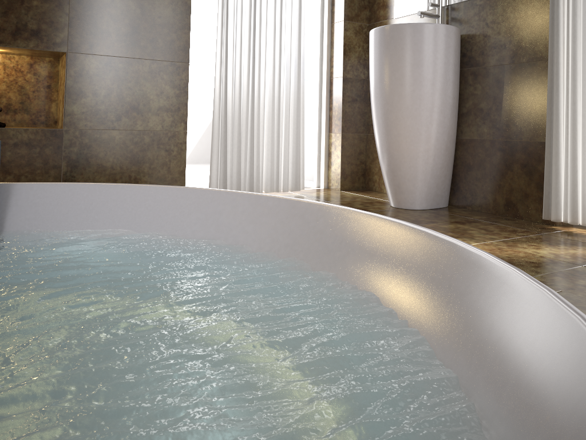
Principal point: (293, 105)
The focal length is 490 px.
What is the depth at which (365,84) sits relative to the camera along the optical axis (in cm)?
320

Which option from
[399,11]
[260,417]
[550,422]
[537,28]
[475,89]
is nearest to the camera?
[550,422]

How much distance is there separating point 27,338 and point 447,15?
2436 mm

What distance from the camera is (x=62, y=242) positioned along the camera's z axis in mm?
1256

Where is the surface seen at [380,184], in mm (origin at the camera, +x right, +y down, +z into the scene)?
(544, 487, 3064)

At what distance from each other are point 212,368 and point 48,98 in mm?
2219

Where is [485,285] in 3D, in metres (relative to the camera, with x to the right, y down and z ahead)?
(0.27, 0.25, 0.70)

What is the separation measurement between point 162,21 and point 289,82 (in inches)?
30.9

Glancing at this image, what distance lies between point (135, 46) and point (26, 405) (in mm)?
2060

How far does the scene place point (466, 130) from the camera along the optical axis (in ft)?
8.27

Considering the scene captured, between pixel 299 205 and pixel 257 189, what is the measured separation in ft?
4.88

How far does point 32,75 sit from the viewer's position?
8.12 feet

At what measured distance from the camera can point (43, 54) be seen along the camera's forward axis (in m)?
2.38

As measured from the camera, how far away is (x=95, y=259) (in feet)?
3.66

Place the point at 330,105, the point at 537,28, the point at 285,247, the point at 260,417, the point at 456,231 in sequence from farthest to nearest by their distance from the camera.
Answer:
the point at 330,105
the point at 537,28
the point at 456,231
the point at 285,247
the point at 260,417

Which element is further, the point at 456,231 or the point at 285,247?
the point at 456,231

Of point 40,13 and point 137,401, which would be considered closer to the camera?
point 137,401

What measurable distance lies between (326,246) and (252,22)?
6.04ft

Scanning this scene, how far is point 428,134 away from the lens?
7.72ft

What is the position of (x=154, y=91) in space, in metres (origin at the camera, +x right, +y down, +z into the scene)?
(-0.70, -0.07, 2.50)

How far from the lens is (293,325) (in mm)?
781

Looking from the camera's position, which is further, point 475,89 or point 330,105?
point 330,105

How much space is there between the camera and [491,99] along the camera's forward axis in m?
2.40
